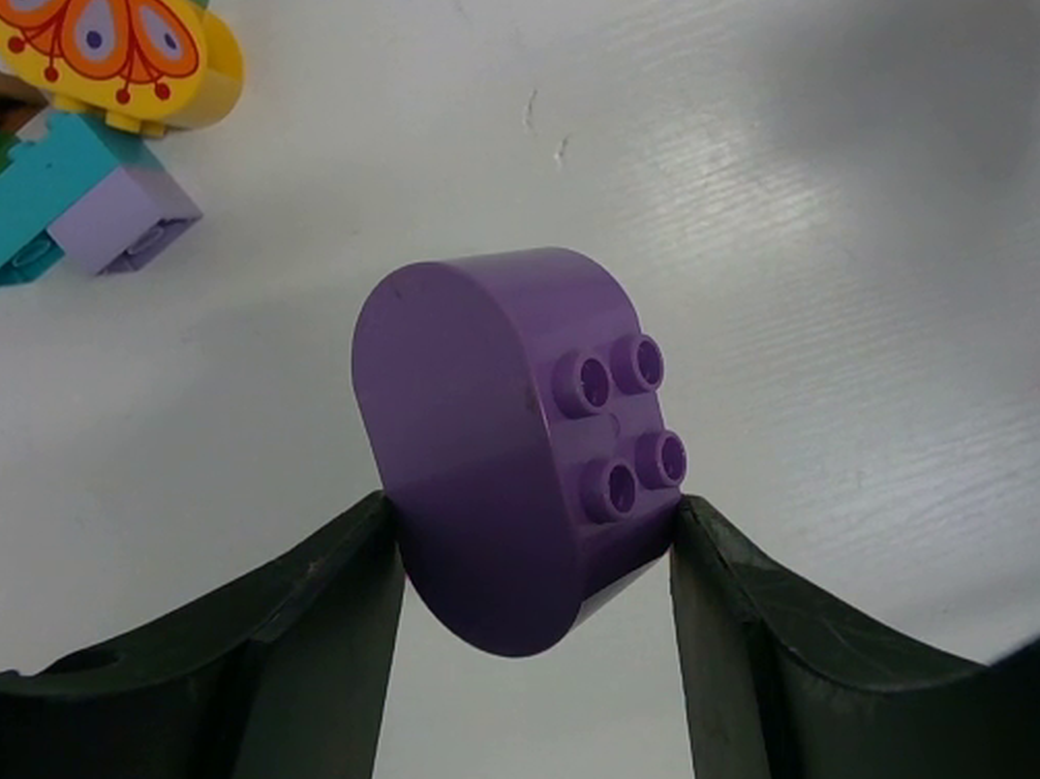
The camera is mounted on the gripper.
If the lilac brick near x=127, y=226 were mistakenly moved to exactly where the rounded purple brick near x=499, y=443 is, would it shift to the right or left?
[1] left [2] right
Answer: 2
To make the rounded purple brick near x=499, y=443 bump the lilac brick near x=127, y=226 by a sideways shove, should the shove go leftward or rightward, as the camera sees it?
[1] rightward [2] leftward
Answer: 2
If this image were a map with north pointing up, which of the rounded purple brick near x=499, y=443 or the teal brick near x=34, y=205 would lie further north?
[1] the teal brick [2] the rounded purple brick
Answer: 1
